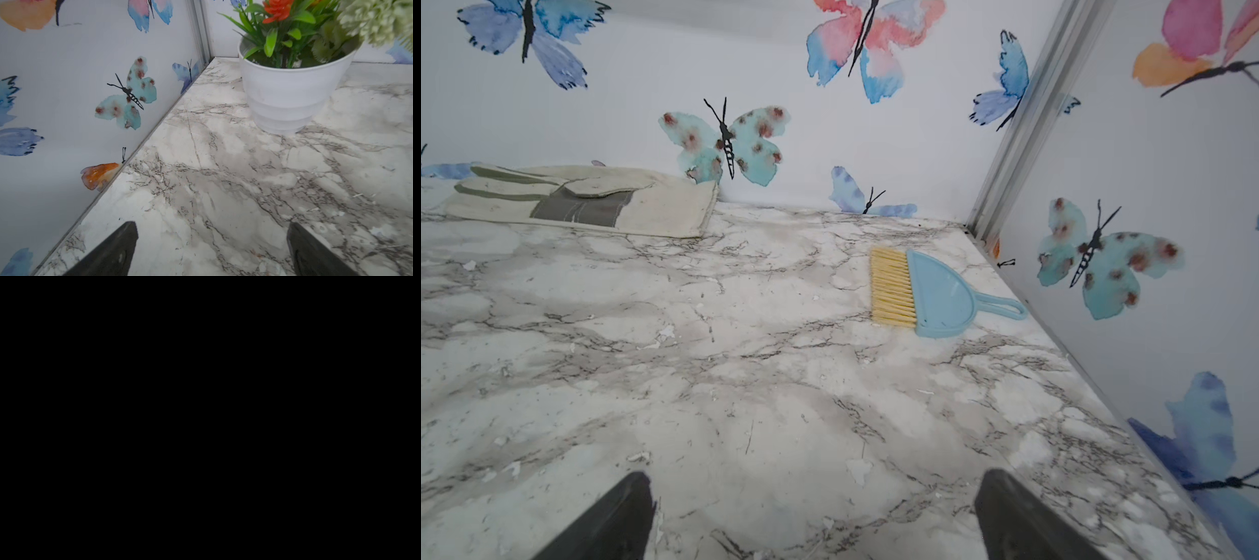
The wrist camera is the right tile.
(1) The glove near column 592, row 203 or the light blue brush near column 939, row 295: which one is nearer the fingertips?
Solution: the light blue brush
